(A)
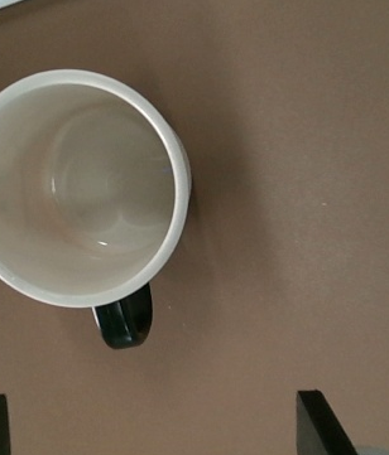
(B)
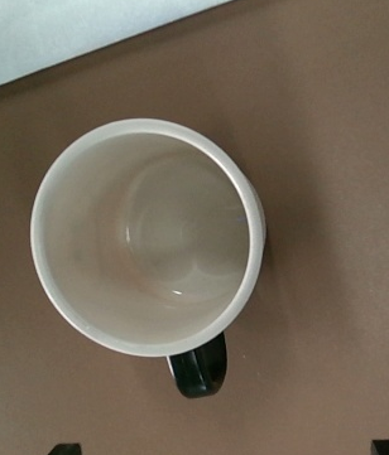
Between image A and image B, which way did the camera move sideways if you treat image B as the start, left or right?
Right.
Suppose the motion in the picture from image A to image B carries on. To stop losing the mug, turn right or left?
Right.
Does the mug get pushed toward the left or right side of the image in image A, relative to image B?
Left.
